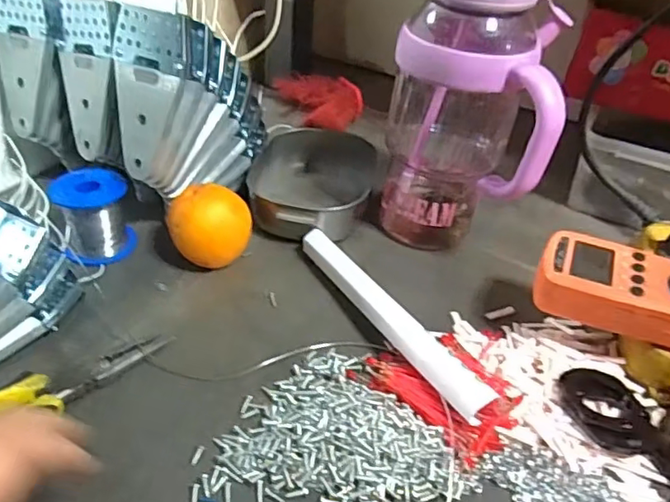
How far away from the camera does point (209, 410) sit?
0.382 meters

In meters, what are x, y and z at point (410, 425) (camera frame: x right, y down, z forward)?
(0.048, 0.115, 0.372)

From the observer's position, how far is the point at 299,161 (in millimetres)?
646

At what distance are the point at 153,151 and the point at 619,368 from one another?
0.400m

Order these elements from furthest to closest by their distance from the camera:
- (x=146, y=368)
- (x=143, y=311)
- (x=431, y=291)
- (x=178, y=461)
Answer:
(x=431, y=291)
(x=143, y=311)
(x=146, y=368)
(x=178, y=461)

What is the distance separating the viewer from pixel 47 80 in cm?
51.4

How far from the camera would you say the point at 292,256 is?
518 millimetres

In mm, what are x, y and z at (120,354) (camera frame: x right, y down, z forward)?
(-159, 77, 406)

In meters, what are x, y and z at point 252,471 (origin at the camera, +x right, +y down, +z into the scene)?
(-0.053, 0.139, 0.348)

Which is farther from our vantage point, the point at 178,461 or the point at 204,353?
the point at 204,353

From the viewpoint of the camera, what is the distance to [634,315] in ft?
1.332

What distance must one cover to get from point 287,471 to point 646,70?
1.695 feet

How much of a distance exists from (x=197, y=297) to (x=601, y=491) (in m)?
0.321

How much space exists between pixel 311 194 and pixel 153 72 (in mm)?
212

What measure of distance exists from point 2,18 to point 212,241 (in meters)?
0.290

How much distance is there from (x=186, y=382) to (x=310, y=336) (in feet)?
0.337

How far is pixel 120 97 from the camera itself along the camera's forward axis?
1.548ft

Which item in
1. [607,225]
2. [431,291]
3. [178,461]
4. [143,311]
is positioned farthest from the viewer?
[607,225]

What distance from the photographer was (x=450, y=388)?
370mm

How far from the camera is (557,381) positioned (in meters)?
0.411

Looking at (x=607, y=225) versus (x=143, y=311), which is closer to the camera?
(x=143, y=311)

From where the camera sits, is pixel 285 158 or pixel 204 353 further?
pixel 285 158

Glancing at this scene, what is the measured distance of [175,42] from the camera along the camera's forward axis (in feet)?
1.448
